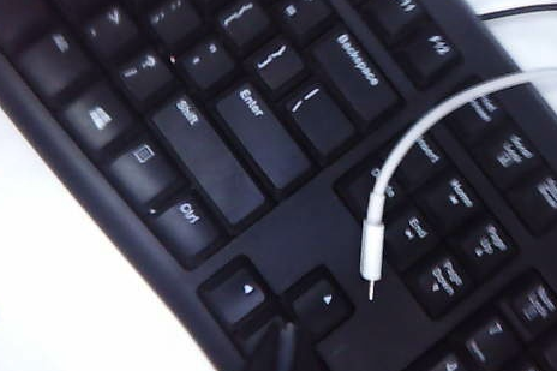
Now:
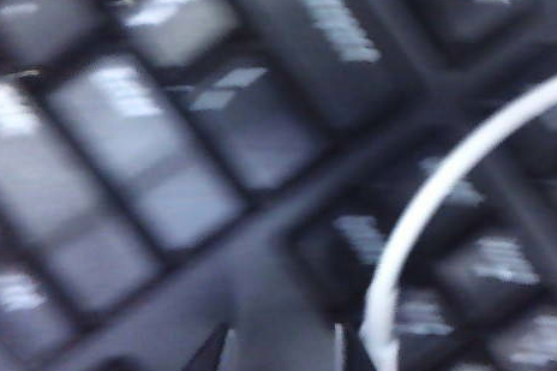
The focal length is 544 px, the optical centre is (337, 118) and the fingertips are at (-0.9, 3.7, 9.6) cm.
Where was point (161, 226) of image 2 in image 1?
[269, 177]
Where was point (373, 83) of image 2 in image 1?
[378, 97]
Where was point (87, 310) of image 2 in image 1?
[226, 227]
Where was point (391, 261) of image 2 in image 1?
[382, 177]
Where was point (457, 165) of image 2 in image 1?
[420, 128]
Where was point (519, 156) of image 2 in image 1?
[456, 135]
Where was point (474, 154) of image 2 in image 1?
[429, 122]
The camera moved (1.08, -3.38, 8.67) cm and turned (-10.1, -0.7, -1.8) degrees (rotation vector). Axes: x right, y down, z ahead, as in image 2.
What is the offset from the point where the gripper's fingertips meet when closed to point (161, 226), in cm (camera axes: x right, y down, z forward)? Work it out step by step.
Match in image 1: (269, 177)
Lens distortion: small
Without the rotation = (269, 177) rotated by (10.1, 0.7, 1.8) degrees = (276, 79)
Shift in y = 79 - 226 = -147 px
Pixels from centre = 79 - 118 = -39 px
Depth = (focal length * move down - pixels from centre * move ahead) / shift = (544 * (-3.38) - (-39) * 8.67) / (-147) = (-1838.72 - (-338.13)) / (-147) = -1500.59 / (-147) = 10.2 cm
Right of the camera = (x - centre x) * depth / focal length = (161 - 337) * 10.2 / 544 = -3.3 cm
Down from the camera = (y - centre y) * depth / focal length = (226 - 118) * 10.2 / 544 = 2.0 cm
Offset = (right, down, depth) - fingertips = (-3.3, 2.0, 10.2) - (-0.9, 3.7, 9.6) = (-2.4, -1.7, 0.6) cm
If I closed now, would that point be between the fingertips? maybe
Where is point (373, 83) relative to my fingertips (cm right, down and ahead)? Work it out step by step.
Match in image 1: (378, 97)
Lens distortion: small
Without the rotation = (378, 97) rotated by (10.1, 0.7, 1.8) degrees = (388, 1)
Shift in y = 1 - 83 = -82 px
Pixels from centre = 1 - 118 = -117 px
Depth = (focal length * move down - pixels from centre * move ahead) / shift = (544 * (-3.38) - (-117) * 8.67) / (-82) = (-1838.72 - (-1014.39)) / (-82) = -824.33 / (-82) = 10.1 cm
Right of the camera = (x - centre x) * depth / focal length = (373 - 337) * 10.1 / 544 = 0.7 cm
Down from the camera = (y - centre y) * depth / focal length = (83 - 118) * 10.1 / 544 = -0.6 cm
Offset = (right, down, depth) - fingertips = (0.7, -0.6, 10.1) - (-0.9, 3.7, 9.6) = (1.6, -4.3, 0.5) cm
If I closed now, would that point be between the fingertips? no
